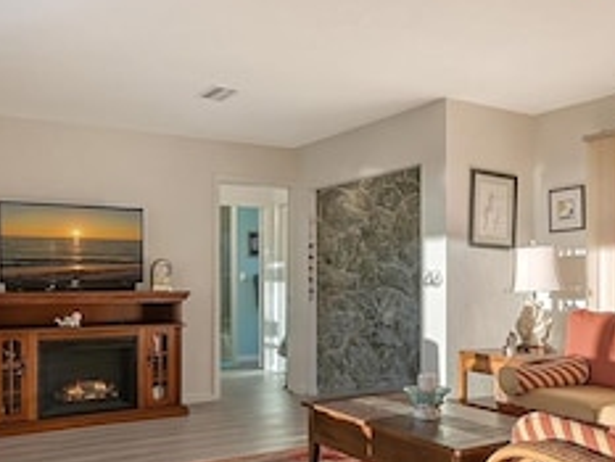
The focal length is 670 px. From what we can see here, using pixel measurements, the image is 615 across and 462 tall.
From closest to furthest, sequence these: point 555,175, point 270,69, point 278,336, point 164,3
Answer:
point 164,3, point 270,69, point 555,175, point 278,336

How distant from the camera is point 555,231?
16.3 ft

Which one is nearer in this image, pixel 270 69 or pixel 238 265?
pixel 270 69

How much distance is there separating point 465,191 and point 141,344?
2.84m

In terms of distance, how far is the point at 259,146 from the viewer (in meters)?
6.50

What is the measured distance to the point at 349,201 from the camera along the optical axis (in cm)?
597

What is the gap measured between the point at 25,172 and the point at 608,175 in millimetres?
4443

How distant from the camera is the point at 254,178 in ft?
21.1

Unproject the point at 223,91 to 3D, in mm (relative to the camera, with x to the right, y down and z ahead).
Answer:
(-550, -941, 4704)

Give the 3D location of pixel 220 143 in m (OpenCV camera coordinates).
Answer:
(-0.77, -0.78, 6.30)

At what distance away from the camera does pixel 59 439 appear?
469 cm

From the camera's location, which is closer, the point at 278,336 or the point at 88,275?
the point at 88,275

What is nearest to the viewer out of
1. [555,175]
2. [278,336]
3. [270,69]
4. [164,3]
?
[164,3]

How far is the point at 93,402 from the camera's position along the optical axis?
17.8 feet

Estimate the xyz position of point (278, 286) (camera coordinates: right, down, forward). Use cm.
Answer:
(-30, 68, 791)

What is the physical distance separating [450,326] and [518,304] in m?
0.75

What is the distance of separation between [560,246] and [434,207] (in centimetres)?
104

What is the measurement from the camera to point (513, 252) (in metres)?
5.03

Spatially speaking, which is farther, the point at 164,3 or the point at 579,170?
the point at 579,170

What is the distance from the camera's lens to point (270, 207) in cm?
771

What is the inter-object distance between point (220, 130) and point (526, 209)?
2.68 meters

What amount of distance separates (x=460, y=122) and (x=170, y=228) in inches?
108

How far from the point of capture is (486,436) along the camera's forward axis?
2.57m
